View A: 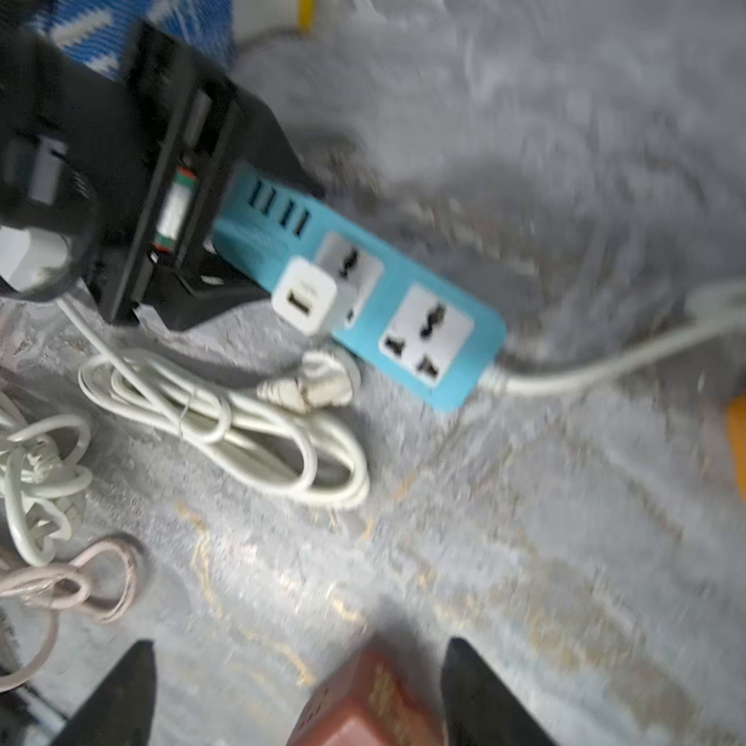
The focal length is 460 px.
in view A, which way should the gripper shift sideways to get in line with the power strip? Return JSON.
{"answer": "left"}

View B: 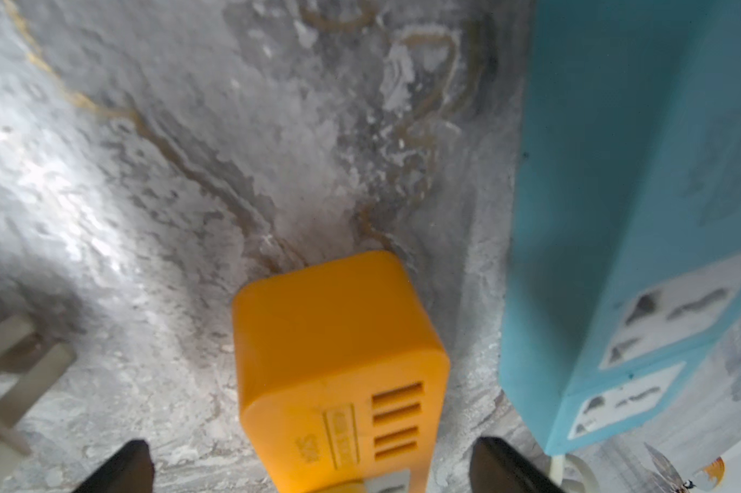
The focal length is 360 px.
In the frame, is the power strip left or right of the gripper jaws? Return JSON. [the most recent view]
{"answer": "right"}

